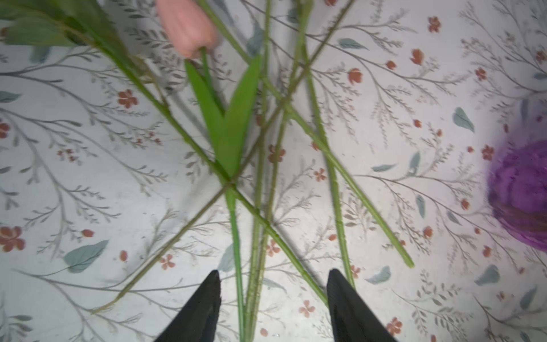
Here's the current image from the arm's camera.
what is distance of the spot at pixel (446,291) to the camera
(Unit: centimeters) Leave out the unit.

19.8

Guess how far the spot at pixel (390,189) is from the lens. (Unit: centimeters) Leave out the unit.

19.0

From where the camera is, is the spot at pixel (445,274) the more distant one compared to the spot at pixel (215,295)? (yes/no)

Yes.

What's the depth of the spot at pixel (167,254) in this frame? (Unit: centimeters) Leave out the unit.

15.7

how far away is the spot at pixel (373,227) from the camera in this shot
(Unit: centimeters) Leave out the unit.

18.7

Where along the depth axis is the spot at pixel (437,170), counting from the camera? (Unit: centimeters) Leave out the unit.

19.9

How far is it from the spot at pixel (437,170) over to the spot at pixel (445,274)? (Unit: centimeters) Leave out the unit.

10.2

